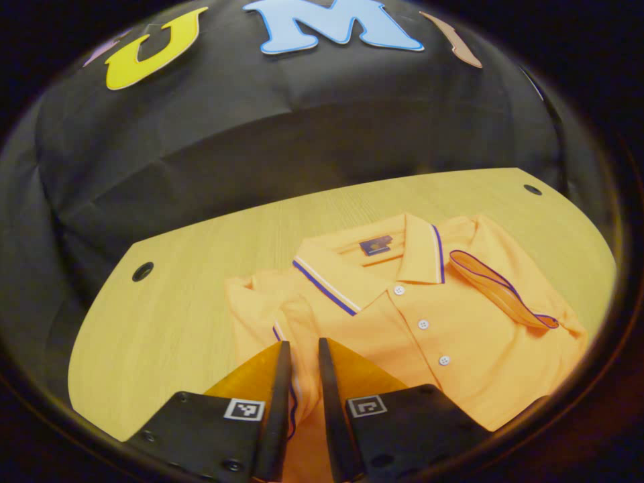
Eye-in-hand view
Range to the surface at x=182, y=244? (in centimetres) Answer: The camera is 33.5 centimetres from the surface at x=182, y=244.
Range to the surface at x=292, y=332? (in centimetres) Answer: The camera is 15.6 centimetres from the surface at x=292, y=332.
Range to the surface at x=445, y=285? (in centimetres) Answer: The camera is 17.4 centimetres from the surface at x=445, y=285.
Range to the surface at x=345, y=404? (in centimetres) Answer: The camera is 6.1 centimetres from the surface at x=345, y=404.
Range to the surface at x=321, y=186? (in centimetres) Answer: The camera is 41.3 centimetres from the surface at x=321, y=186.
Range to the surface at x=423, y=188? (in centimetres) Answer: The camera is 34.8 centimetres from the surface at x=423, y=188.
